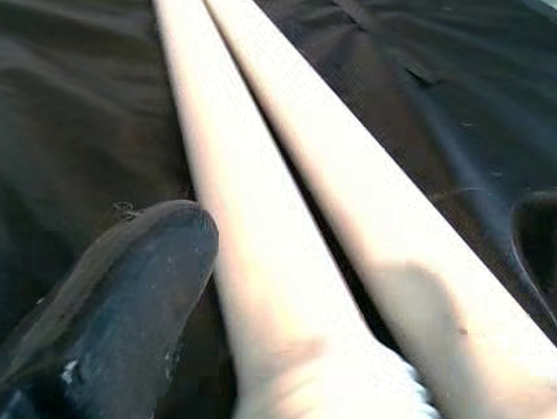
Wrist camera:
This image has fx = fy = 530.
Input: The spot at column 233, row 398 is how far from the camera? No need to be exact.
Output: 13cm
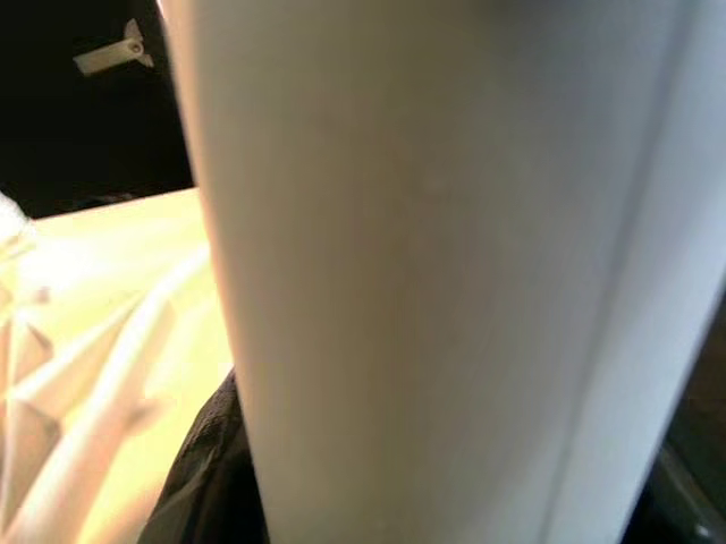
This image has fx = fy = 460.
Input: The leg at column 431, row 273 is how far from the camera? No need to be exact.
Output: 5cm
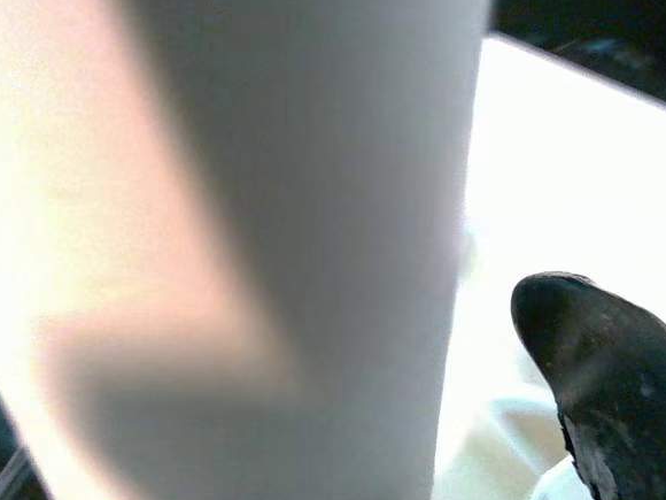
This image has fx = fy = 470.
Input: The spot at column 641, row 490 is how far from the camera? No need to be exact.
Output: 6cm
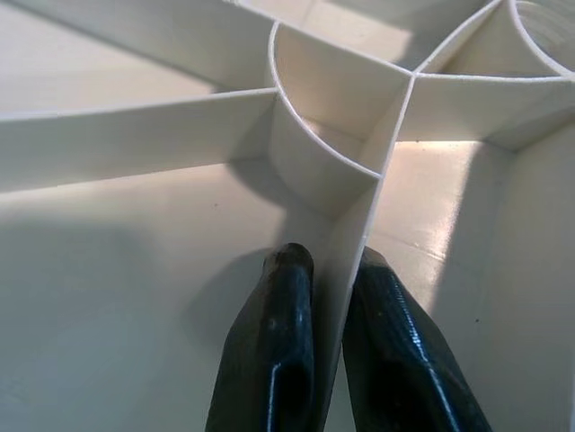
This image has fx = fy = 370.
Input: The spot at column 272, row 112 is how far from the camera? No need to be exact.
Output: 10cm
